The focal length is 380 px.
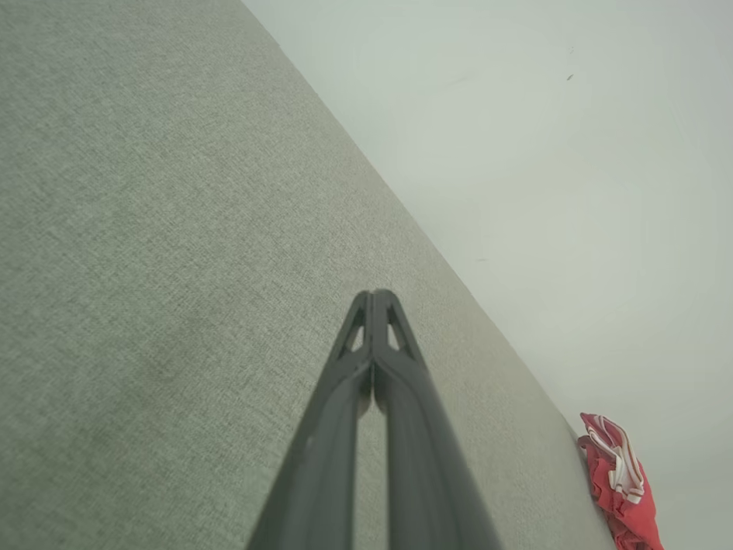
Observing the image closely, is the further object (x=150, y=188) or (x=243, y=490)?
(x=150, y=188)

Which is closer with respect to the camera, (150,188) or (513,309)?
(150,188)

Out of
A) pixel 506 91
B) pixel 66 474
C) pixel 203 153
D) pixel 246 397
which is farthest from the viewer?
pixel 506 91

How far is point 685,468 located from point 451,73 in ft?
3.481

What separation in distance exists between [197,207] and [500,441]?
1.051 ft

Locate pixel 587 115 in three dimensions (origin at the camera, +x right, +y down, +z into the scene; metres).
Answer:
(0.321, -0.233, 0.548)

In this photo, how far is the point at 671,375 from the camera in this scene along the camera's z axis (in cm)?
74.6

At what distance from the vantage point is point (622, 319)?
0.702 meters

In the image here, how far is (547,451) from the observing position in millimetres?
431

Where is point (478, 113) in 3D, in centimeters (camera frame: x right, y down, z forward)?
(16.8, -24.1, 57.1)

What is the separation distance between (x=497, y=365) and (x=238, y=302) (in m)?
0.348

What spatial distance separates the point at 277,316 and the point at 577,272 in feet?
2.059

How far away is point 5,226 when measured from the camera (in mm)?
137

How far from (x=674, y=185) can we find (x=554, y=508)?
1.687ft

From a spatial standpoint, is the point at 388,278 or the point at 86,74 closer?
the point at 86,74

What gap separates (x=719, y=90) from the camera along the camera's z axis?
0.502 meters

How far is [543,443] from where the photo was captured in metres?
0.434

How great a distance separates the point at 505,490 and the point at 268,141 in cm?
34.9

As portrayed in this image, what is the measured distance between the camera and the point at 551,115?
55.7 centimetres

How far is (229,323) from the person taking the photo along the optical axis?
0.189m

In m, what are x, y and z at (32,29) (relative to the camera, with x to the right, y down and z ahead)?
(-0.172, -0.127, 0.189)

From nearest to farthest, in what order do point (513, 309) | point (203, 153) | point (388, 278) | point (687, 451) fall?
point (203, 153)
point (388, 278)
point (513, 309)
point (687, 451)

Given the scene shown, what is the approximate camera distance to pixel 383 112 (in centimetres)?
59.1
